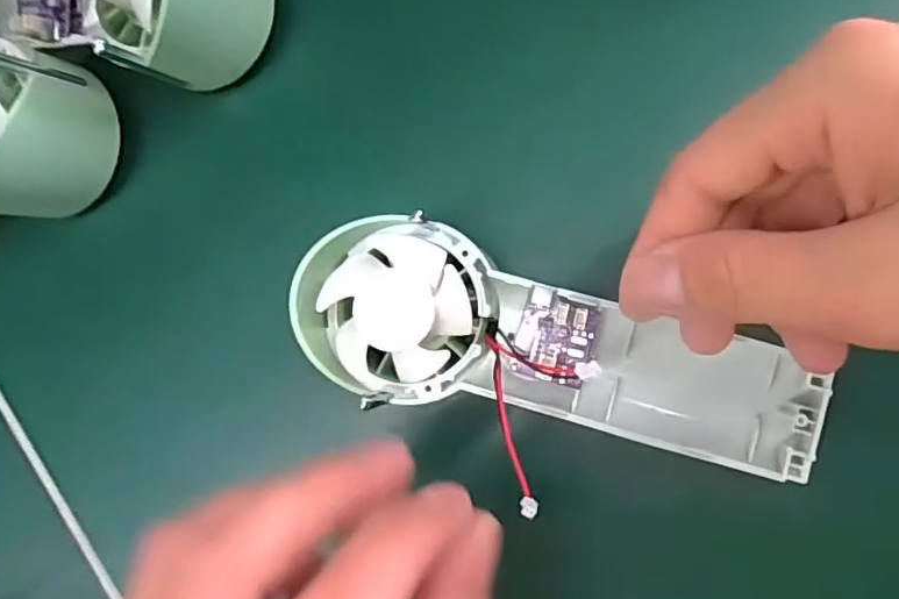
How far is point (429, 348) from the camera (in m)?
0.210
